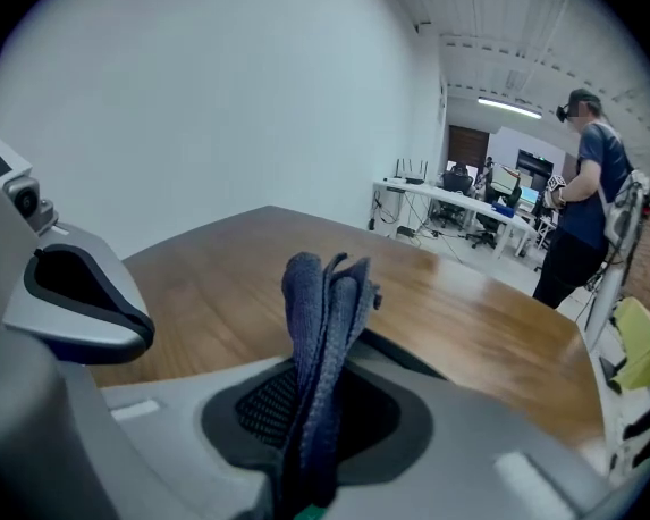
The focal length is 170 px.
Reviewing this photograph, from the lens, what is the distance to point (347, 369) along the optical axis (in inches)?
3.16

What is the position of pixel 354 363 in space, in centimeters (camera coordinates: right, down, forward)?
(1.6, 5.7, 8.4)

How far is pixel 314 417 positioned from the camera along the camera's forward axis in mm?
66

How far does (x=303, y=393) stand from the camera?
0.248 feet

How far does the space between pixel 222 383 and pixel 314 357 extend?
50 millimetres

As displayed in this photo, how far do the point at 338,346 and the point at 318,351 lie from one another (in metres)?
0.012

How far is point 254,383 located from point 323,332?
4.8 centimetres

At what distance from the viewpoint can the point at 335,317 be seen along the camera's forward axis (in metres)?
0.102

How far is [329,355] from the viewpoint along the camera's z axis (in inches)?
3.45

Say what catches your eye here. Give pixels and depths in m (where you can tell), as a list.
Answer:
- green calculator key (311, 517)
- cloth (323, 320): 0.099 m

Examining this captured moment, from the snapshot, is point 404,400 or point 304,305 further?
point 304,305

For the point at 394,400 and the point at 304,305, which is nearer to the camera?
the point at 394,400

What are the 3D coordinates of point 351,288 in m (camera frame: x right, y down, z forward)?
(0.018, 0.020, 0.115)

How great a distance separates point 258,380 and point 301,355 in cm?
3.2

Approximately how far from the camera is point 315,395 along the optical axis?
0.074 meters

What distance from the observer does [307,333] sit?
9.5cm

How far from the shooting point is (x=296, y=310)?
0.102 m
